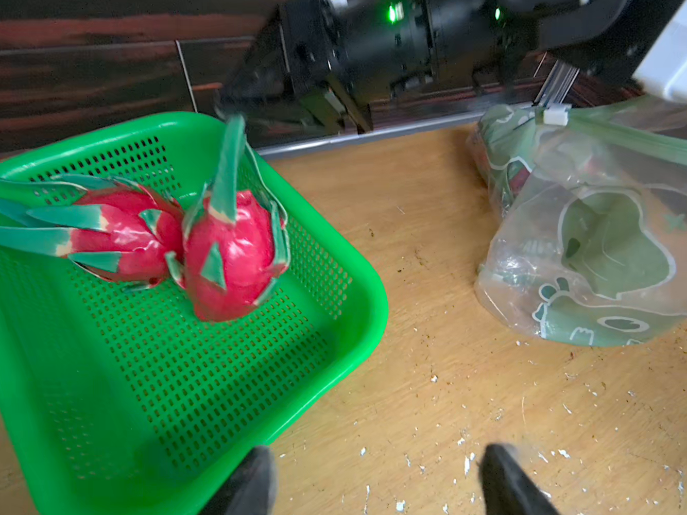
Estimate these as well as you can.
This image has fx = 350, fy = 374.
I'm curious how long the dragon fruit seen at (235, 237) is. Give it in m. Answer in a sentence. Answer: Tip to tip, the dragon fruit seen at (235, 237) measures about 0.165 metres.
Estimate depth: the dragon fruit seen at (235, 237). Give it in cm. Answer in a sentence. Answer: In camera coordinates, the dragon fruit seen at (235, 237) has a depth of 29.3 centimetres.
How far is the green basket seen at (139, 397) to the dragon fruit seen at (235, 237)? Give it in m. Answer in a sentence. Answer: In the real scene, the green basket seen at (139, 397) and the dragon fruit seen at (235, 237) are separated by 0.173 metres, point to point.
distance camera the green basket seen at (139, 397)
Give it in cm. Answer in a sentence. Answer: In this image, the depth of the green basket seen at (139, 397) is roughly 32.1 centimetres.
